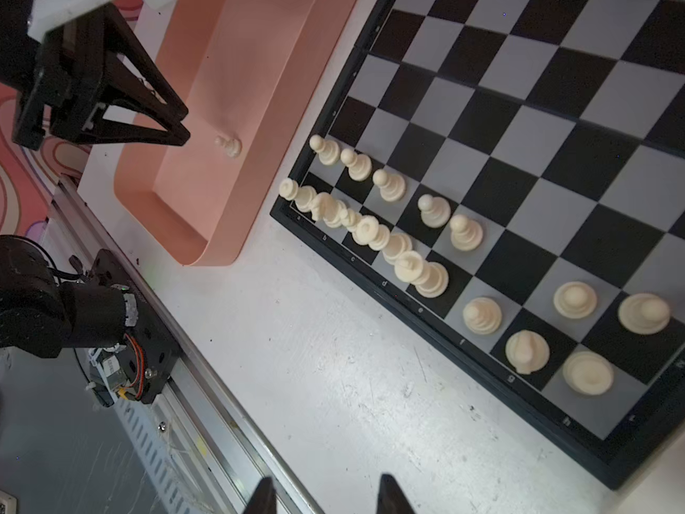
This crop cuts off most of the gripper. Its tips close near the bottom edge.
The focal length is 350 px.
The pawn at (x=433, y=205), left or right of the fingertips, and how much?
Answer:
Right: 2.4 in.
How far are the pincers' tips from the chessboard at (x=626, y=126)?
Answer:
7.7 in.
Robot, how far forward along the tool axis is the pawn at (x=433, y=205) from your fingertips?
Answer:
4.9 in.
